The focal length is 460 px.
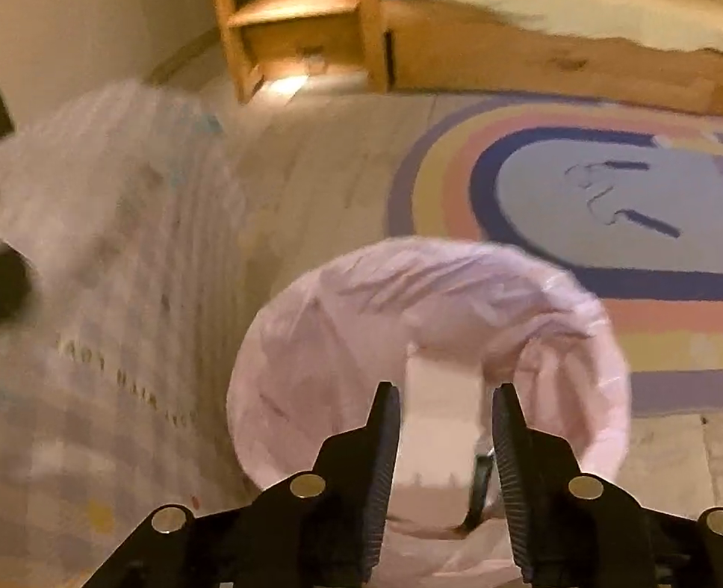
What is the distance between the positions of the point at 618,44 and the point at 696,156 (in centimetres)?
35.7

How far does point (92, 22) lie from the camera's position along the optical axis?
1.254 m

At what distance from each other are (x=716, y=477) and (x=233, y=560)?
0.607m

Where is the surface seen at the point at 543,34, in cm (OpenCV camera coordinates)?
(43.3, -66.1, 96.6)

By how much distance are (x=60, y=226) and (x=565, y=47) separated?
116.5cm

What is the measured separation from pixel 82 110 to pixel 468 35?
3.192 feet

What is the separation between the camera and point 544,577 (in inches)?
2.46

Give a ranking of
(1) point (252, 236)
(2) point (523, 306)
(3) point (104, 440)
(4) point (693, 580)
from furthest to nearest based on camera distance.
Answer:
(1) point (252, 236)
(2) point (523, 306)
(3) point (104, 440)
(4) point (693, 580)

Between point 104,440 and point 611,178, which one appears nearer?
point 104,440

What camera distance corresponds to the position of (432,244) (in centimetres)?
38.8

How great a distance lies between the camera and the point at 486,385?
443 millimetres

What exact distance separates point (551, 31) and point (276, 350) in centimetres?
105.6

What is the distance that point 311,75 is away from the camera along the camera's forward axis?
1.365 m

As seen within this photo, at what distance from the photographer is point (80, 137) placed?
330 millimetres

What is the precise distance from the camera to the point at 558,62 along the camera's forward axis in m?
1.008

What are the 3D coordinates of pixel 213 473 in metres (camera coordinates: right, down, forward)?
(-0.107, 0.123, 0.295)

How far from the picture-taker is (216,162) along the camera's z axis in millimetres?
528

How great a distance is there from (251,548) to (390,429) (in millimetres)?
49

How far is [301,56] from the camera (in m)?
1.322

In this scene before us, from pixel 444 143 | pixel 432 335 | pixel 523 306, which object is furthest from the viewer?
pixel 444 143

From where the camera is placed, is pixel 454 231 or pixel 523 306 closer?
pixel 523 306

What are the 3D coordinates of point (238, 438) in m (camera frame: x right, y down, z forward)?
(-0.082, 0.092, 0.283)

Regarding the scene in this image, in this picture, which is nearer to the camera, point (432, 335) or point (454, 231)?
point (432, 335)
